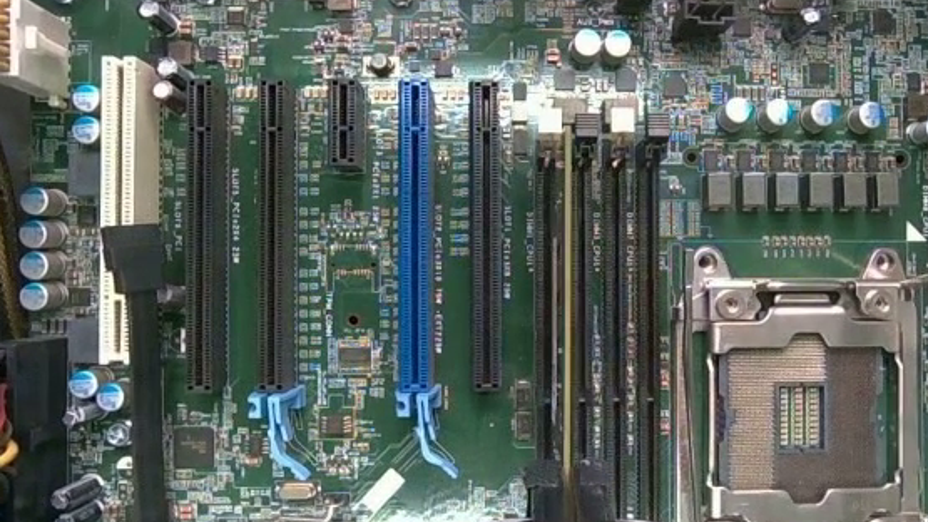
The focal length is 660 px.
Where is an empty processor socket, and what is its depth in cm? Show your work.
Pixel: (803, 412)
Endpoints: (711, 415), (918, 412)
Size in the image = sqrt((918 - 711)**2 + (415 - 412)**2) = 207 px
Real size ~ 6.5 cm
Distance = focal length * real size / size in the image = 660 * 6.5 / 207 = 20.7 cm
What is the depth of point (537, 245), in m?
0.198
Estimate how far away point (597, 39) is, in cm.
19.4
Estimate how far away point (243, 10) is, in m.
0.196
